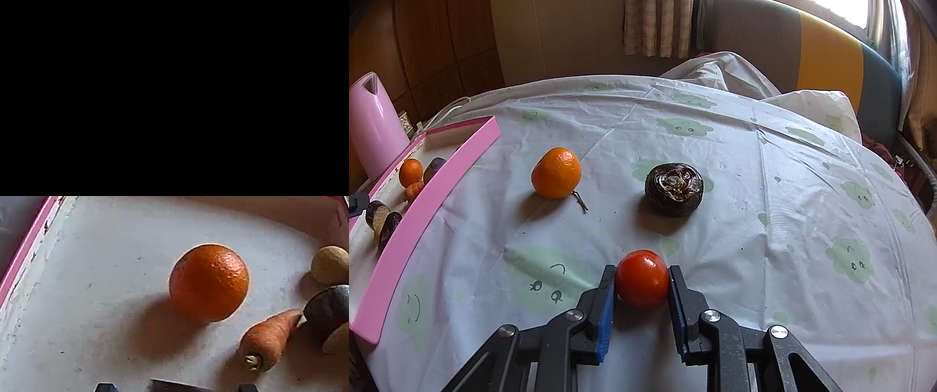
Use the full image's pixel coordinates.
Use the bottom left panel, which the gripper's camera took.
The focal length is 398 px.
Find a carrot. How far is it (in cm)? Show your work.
Pixel: (270, 337)
Endpoints: (251, 327), (286, 348)
Apparent size = √((286 - 251)² + (348 - 327)²) = 41 px
Physical size ≈ 2.0 cm
Depth = focal length × physical size / apparent size = 398 × 2.0 / 41 = 19.4 cm
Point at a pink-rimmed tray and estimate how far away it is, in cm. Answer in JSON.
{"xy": [20, 290], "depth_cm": 18.5}
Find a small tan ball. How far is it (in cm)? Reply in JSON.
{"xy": [331, 265], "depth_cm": 22.8}
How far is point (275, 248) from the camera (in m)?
0.254
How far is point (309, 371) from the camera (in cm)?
19.8
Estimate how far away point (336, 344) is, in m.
0.195
